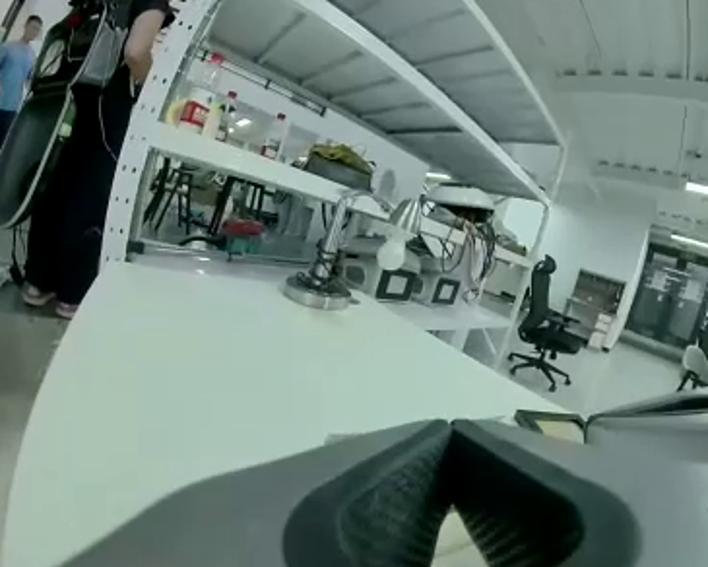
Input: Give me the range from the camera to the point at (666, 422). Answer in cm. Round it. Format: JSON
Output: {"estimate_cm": 8}
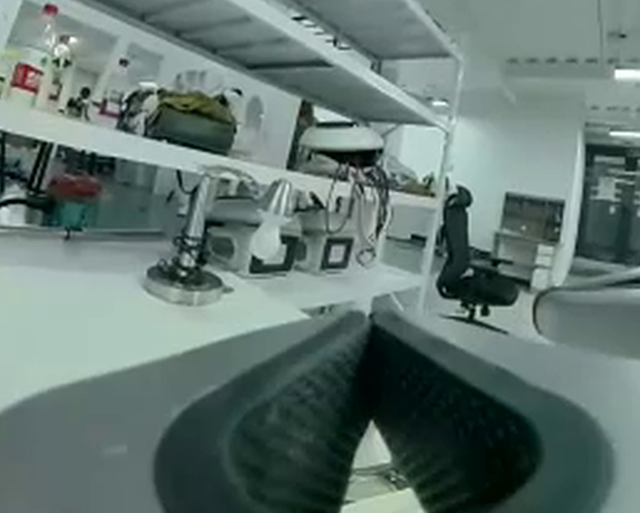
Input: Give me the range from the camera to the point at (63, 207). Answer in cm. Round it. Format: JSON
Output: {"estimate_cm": 183}
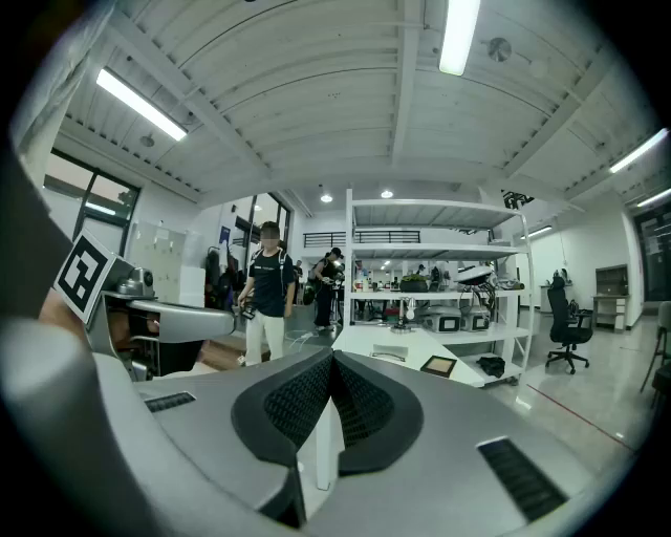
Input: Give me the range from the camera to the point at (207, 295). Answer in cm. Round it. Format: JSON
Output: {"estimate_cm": 267}
